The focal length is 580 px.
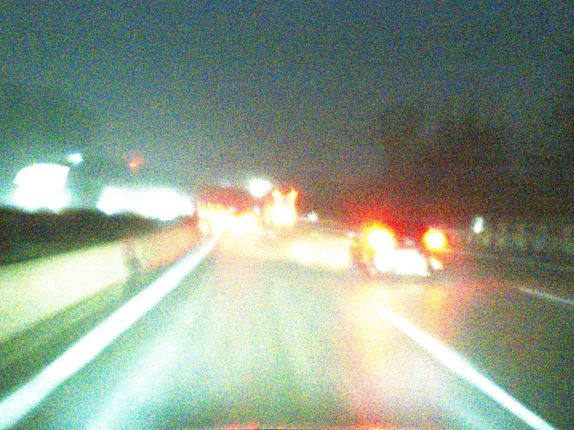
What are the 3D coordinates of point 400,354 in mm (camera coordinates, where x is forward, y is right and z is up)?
(6341, 1236, -1451)

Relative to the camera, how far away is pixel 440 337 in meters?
7.03

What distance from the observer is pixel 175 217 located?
30.4 metres

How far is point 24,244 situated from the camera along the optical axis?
897cm

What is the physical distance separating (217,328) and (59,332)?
197 centimetres

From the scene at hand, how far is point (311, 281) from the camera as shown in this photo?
42.3 ft

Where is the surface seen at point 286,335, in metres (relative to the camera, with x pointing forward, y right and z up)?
(7.17, 0.00, -1.43)

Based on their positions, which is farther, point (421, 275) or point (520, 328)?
point (421, 275)

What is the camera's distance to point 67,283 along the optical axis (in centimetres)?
958

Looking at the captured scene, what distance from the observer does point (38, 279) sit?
821cm

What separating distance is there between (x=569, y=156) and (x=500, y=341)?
151 feet

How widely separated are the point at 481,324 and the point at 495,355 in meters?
1.78

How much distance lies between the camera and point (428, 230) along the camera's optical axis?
12413mm

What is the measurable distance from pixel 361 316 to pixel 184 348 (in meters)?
3.20

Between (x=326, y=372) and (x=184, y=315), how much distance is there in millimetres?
3266

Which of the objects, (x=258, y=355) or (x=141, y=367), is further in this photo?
(x=258, y=355)

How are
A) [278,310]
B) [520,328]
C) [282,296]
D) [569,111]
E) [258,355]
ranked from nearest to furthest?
1. [258,355]
2. [520,328]
3. [278,310]
4. [282,296]
5. [569,111]

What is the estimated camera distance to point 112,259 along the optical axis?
1263cm

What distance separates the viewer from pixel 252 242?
35685 millimetres

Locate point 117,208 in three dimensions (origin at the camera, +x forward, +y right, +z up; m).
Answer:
(20.10, -5.95, 0.22)

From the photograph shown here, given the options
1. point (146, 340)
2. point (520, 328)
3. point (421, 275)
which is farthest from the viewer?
point (421, 275)

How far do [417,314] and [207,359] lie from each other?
406cm
